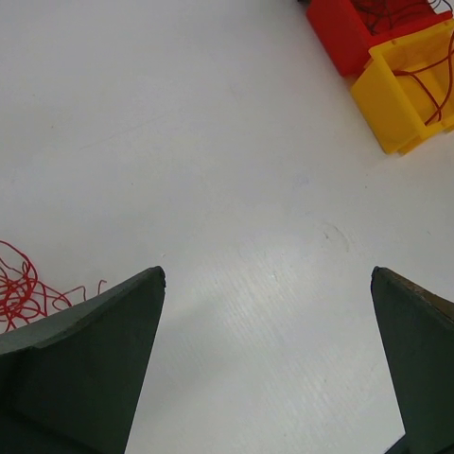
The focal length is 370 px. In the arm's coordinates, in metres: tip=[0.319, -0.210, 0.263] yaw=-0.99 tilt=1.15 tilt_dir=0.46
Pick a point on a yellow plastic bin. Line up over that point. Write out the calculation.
Yellow plastic bin: pixel (395, 106)
Where the gripper would land: (207, 306)
Gap right in the picture ≈ 0.201 m
Gap up in the picture ≈ 0.228 m
Picture right, in the arm's axes = (cos(yaw), sin(yaw)) = (cos(-0.99), sin(-0.99)) = (0.549, -0.836)
Picture up, in the arm's axes = (-sin(yaw), cos(yaw)) = (0.836, 0.549)
Move = gap right × picture right + gap up × picture up = 0.201 × (0.549, -0.836) + 0.228 × (0.836, 0.549) = (0.301, -0.043) m
Goal = tip + move = (0.319, -0.210) + (0.301, -0.043) = (0.620, -0.253) m
Length of the move = √(0.301² + (-0.043)²) = 0.304 m
Lined up before moving (within 0.02 m)? 0.304 ≥ 0.02, so no
